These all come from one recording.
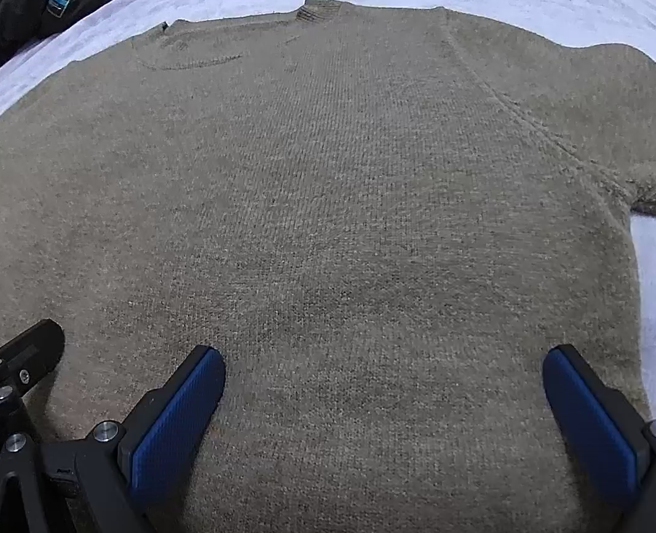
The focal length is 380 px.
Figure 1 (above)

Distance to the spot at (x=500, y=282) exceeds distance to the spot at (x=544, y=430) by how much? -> 0.9 inches more distance.
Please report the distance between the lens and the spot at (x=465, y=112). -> It's 5.9 inches away.
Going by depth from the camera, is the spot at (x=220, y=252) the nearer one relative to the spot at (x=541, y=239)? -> no
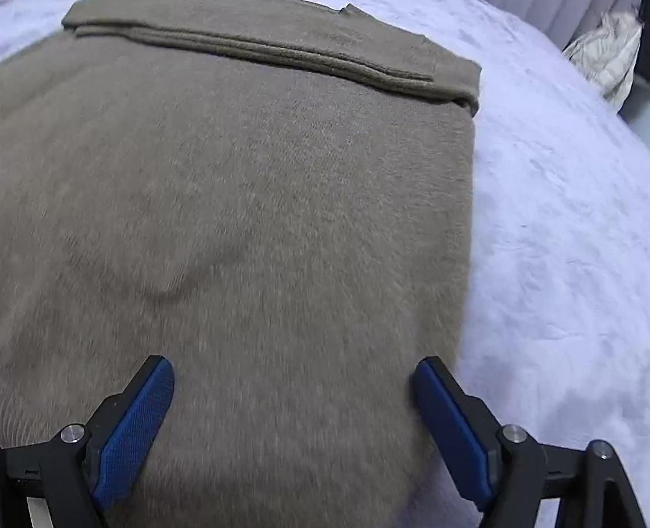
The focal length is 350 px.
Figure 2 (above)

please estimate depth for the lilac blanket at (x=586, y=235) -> Estimated at 7.8 inches.
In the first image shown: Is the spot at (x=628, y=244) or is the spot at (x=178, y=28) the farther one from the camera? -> The spot at (x=178, y=28) is further away.
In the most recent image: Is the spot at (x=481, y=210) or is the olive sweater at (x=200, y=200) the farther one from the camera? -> That would be the spot at (x=481, y=210).
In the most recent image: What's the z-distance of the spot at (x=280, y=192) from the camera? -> 5.7 inches, roughly.
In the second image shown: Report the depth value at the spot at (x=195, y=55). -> 8.5 inches or so.
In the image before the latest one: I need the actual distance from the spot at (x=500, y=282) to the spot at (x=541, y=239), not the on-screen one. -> Roughly 0.9 inches in a straight line.
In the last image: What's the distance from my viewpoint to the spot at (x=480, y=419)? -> 3.1 inches from the camera.
